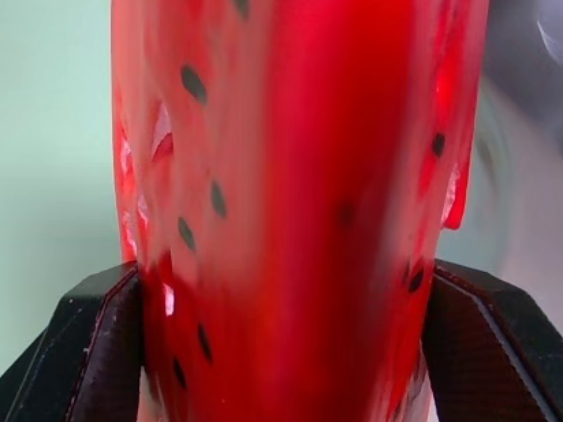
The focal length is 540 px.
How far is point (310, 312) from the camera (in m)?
0.063
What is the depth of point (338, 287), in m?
0.063
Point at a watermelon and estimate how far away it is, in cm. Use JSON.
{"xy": [283, 391], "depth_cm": 6.6}
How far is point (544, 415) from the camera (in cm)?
6.1
